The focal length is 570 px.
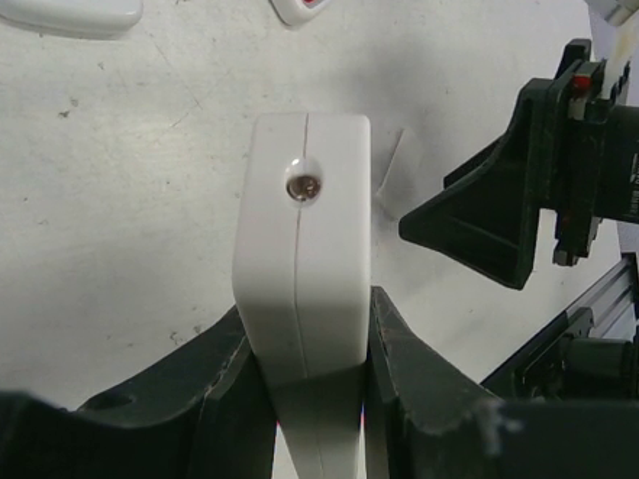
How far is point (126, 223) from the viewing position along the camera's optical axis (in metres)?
0.225

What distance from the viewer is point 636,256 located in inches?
30.02

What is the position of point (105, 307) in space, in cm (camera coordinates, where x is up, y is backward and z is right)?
(-2.6, -21.7, -8.0)

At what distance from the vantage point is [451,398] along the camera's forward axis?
76 mm

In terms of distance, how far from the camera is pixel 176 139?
0.244 metres

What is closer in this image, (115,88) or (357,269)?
(357,269)

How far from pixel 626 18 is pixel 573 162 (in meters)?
0.065

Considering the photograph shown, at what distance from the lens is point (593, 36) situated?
0.718 m

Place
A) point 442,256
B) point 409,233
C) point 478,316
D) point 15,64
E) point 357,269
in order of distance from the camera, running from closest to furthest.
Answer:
point 357,269
point 15,64
point 409,233
point 442,256
point 478,316

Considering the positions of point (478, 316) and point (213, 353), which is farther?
point (478, 316)

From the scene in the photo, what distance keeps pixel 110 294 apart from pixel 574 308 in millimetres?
512

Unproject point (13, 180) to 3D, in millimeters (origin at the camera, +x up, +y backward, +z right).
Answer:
(20, -196, -104)

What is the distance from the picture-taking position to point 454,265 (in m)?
0.412

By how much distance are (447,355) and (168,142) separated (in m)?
0.251

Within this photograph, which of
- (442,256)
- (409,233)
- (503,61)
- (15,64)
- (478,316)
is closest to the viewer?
(15,64)

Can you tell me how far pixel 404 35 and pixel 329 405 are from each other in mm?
323

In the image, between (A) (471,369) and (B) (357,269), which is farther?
(A) (471,369)

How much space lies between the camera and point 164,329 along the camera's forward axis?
235 mm

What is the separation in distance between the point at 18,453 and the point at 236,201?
231 millimetres

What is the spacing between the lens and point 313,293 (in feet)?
0.256

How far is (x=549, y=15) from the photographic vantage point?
59.7 cm

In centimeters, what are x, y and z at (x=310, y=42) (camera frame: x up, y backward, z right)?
(10.8, -31.0, -0.5)

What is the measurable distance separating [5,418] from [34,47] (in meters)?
0.201
